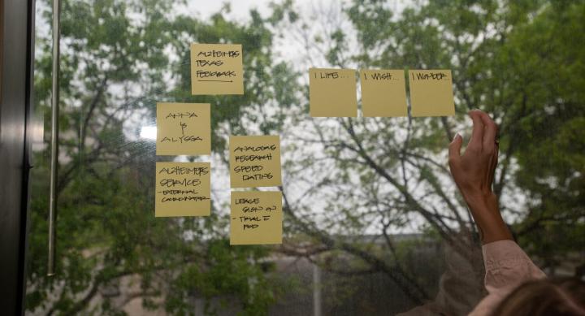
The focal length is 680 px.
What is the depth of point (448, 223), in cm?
99.3
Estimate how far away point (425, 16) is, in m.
1.017
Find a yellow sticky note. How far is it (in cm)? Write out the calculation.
Position in the image: (183, 189)
Opposite edges: (155, 198), (210, 180)
Span in the image = √((210 − 155)² + (198 − 180)²) = 58 px
Physical span ≈ 7.9 cm
Distance from the camera = focal length × physical span / span in the image = 680 × 7.9 / 58 = 92.6 cm
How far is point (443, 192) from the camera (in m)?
0.993
